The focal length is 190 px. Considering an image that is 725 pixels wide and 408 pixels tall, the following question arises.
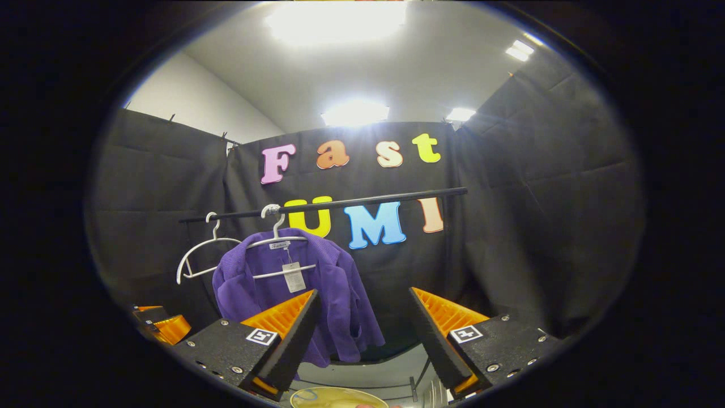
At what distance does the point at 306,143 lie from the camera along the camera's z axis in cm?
128.5

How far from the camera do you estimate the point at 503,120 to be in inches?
23.98

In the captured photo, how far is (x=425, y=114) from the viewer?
312.7 cm

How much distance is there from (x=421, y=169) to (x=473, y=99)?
2.869 meters

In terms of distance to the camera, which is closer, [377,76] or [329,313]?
[329,313]

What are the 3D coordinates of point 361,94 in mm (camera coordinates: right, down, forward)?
(-37, -2156, 2469)

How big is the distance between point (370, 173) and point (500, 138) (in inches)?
34.53

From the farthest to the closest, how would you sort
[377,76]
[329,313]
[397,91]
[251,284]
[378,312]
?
1. [397,91]
2. [377,76]
3. [378,312]
4. [329,313]
5. [251,284]

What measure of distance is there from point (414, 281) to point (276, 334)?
3.878 feet

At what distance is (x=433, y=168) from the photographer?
1209mm

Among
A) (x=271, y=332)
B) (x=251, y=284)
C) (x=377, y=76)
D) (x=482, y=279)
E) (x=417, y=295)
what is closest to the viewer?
(x=271, y=332)

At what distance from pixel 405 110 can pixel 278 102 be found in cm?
233.1

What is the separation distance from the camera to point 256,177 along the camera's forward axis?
121.4cm

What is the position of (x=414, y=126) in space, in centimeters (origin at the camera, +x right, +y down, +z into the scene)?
(41.4, -75.9, 129.4)

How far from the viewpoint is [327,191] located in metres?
1.222

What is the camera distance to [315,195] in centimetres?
121.6

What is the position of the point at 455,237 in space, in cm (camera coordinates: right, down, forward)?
(61.6, 21.7, 109.5)

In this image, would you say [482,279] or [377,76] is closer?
[482,279]

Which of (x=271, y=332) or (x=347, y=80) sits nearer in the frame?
(x=271, y=332)

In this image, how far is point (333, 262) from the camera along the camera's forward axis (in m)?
0.453

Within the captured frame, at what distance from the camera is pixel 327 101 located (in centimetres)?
257.6

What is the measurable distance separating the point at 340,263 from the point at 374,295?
735mm

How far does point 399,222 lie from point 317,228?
0.534m
